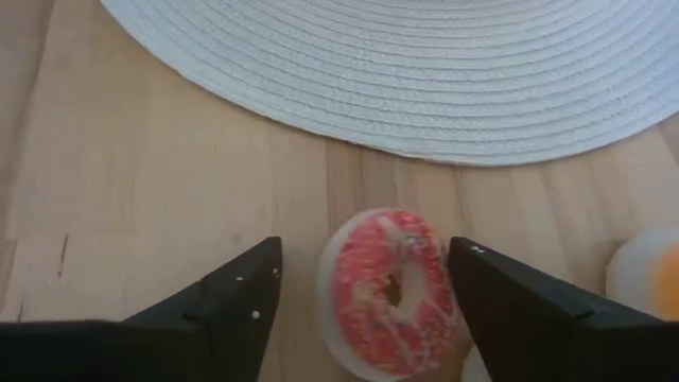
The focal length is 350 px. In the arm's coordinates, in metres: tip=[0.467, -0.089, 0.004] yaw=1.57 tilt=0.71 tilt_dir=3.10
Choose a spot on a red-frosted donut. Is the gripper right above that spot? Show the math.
Red-frosted donut: at (387, 340)
Where the gripper would land: (370, 252)
Offset right in the image ≈ 0.004 m
Offset up in the image ≈ -0.025 m
Image right, in the arm's axes = (cos(yaw), sin(yaw)) = (cos(1.57), sin(1.57)) = (0.001, 1.000)
Image up, in the arm's axes = (-sin(yaw), cos(yaw)) = (-1.000, 0.001)
Move = offset right · image right + offset up · image up = 0.004 · (0.001, 1.000) + (-0.025) · (-1.000, 0.001) = (0.025, 0.004) m
Goal = tip + move = (0.467, -0.089) + (0.025, 0.004) = (0.492, -0.085) m
Distance to move = √(0.025² + 0.004²) = 0.025 m
Lined up (within 0.02 m)? 0.025 ≥ 0.02, so no
